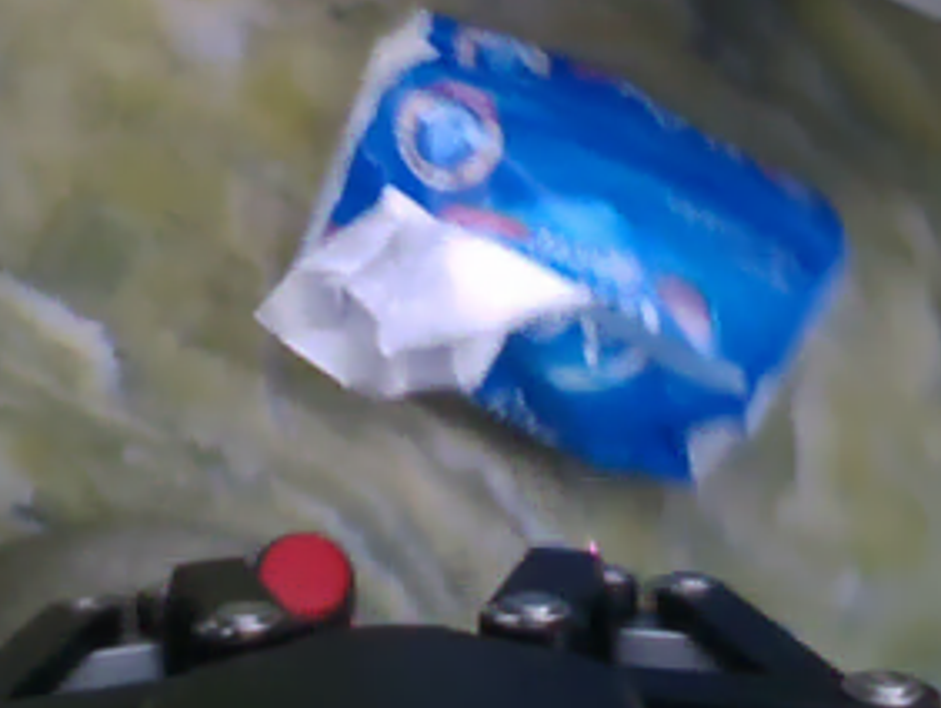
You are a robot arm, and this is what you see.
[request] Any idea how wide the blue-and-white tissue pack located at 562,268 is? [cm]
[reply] 14.0 centimeters
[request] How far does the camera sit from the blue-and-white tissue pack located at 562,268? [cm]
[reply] 42.8 centimeters
